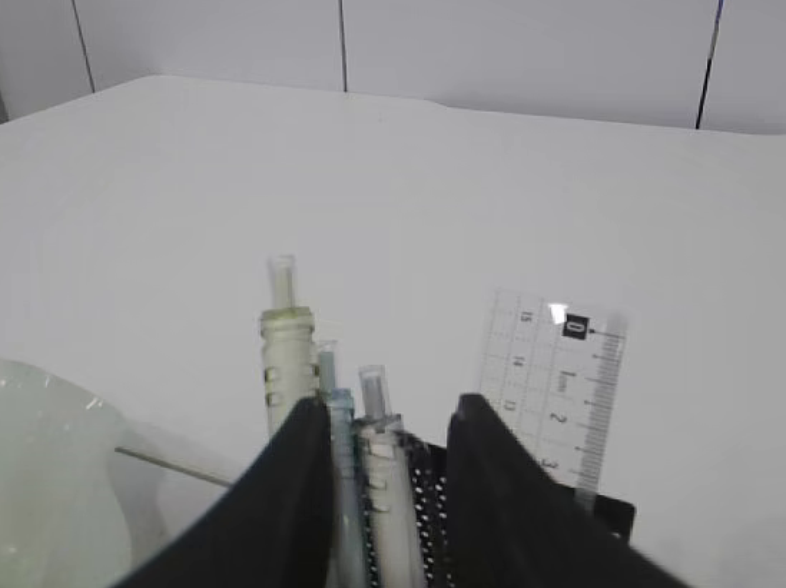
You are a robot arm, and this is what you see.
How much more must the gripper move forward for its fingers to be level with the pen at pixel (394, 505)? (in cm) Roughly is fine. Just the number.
2
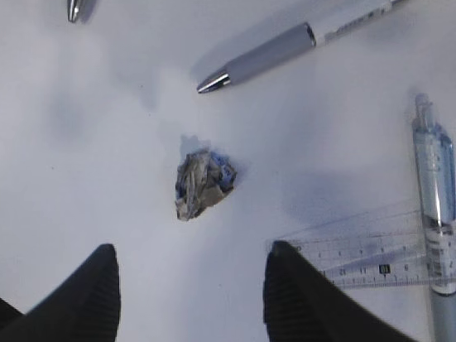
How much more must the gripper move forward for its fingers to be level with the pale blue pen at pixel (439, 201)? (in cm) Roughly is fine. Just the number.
7
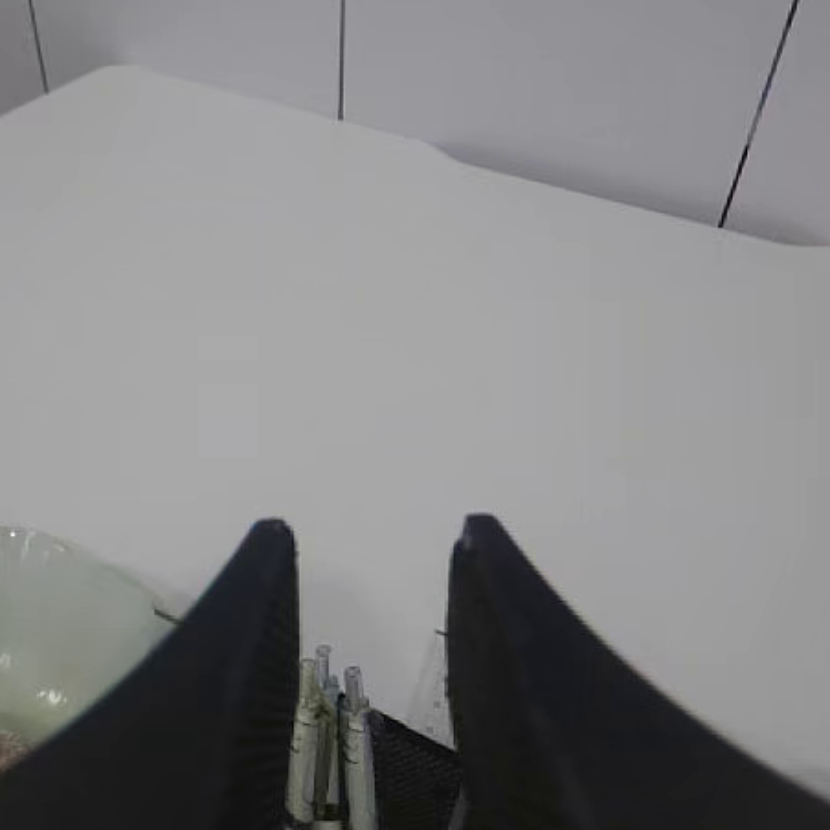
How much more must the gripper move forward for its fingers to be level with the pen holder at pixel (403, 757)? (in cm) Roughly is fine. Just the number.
13
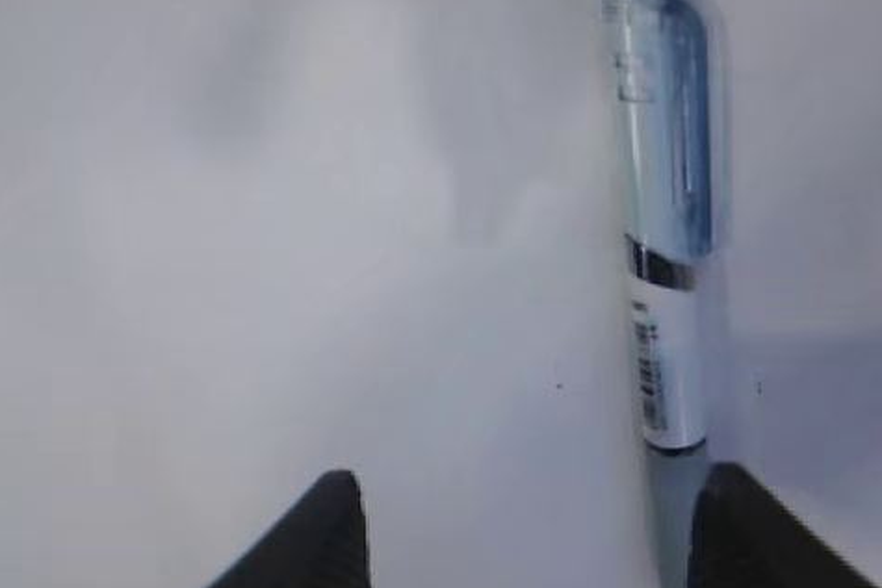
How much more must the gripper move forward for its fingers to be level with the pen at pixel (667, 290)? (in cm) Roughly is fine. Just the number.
4
